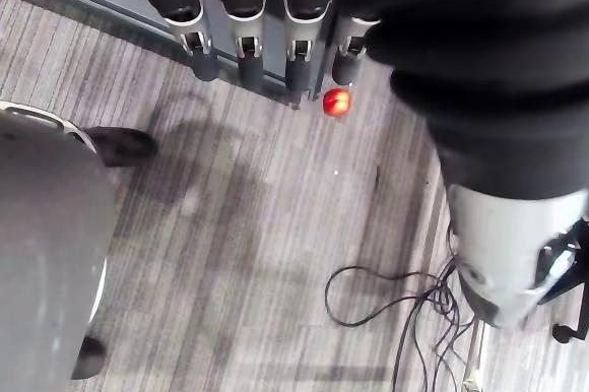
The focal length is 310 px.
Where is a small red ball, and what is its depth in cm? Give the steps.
Location: (338, 99)
Edge pixels: (323, 102), (350, 102)
Size in pixels = 350 - 323 = 27 px
True size ~ 5.9 cm
Distance = focal length * true size / size in pixels = 310 * 5.9 / 27 = 67.7 cm
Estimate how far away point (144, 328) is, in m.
0.561
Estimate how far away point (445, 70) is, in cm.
6.4
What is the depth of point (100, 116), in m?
0.538
